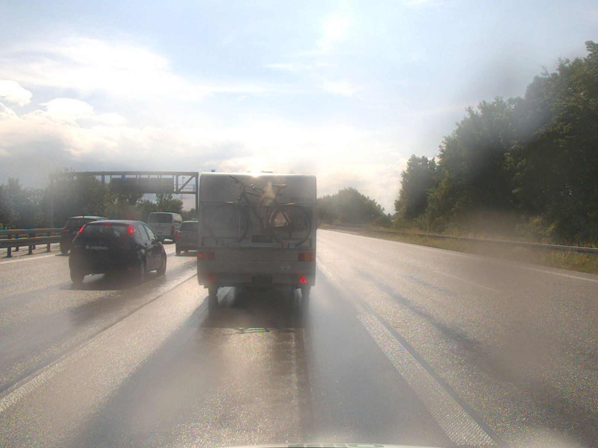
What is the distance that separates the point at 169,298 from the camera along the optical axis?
1179 centimetres

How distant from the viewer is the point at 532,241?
32102mm

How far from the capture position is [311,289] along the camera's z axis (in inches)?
438

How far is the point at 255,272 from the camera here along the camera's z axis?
34.6 feet

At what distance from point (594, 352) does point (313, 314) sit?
4.62 metres

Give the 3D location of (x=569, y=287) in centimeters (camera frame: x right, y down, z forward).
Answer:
(659, 148, 1464)

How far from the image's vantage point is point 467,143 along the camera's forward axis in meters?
42.8

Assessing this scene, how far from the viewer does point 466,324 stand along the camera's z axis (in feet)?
29.5

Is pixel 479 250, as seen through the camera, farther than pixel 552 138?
Yes

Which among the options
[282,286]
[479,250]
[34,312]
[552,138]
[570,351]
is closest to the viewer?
[570,351]

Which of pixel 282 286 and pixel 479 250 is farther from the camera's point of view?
pixel 479 250

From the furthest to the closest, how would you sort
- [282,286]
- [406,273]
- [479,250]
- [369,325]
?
[479,250] > [406,273] > [282,286] > [369,325]

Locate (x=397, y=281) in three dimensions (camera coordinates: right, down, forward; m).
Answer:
(2.61, 1.44, 15.91)

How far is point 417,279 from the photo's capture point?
1628 cm

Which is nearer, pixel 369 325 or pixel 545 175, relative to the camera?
pixel 369 325

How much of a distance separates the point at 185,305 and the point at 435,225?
142 ft

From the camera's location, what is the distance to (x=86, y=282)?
14753 millimetres

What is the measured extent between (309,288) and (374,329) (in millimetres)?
2388

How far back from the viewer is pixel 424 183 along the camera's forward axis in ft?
218

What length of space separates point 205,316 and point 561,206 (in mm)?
24295

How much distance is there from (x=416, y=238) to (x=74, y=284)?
36405 millimetres

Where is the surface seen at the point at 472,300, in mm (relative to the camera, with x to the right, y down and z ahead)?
(3517, 1475, 12176)

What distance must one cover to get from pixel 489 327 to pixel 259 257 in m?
4.01
